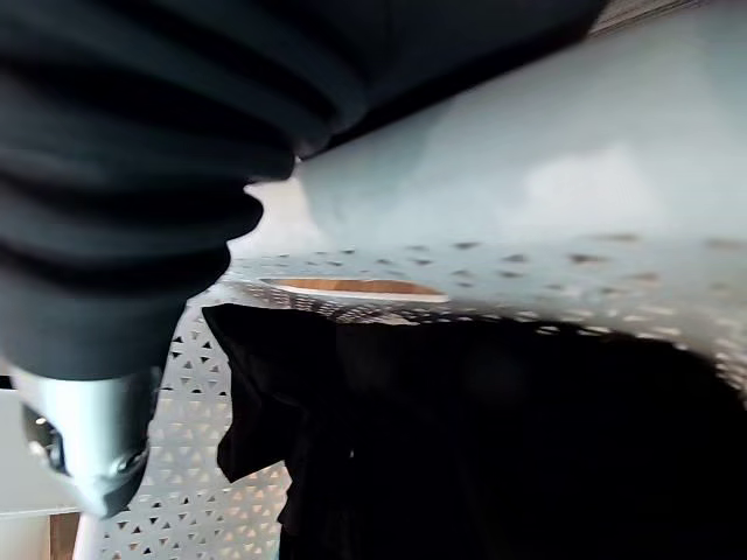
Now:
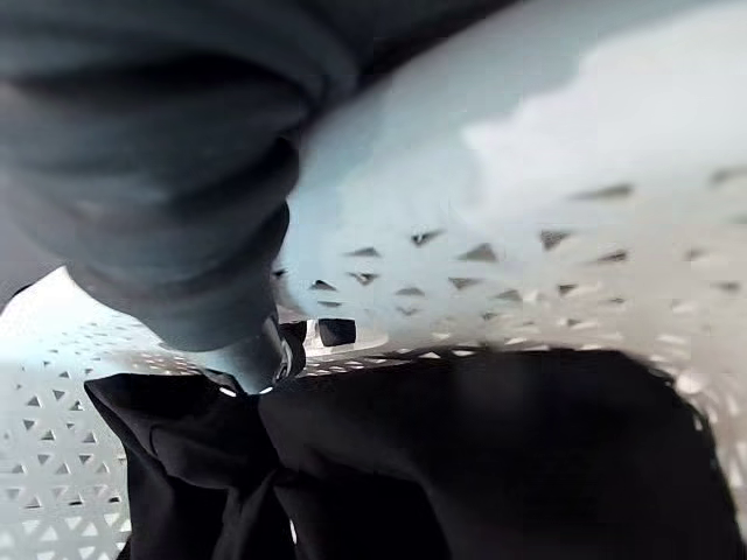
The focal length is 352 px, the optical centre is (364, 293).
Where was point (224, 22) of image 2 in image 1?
on the gripper
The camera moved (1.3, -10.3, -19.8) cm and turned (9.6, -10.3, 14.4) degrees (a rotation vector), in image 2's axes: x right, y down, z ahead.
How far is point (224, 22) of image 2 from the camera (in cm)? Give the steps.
In image 1: it moves with the camera, so can't triangulate
Depth ≈ 3.4 cm
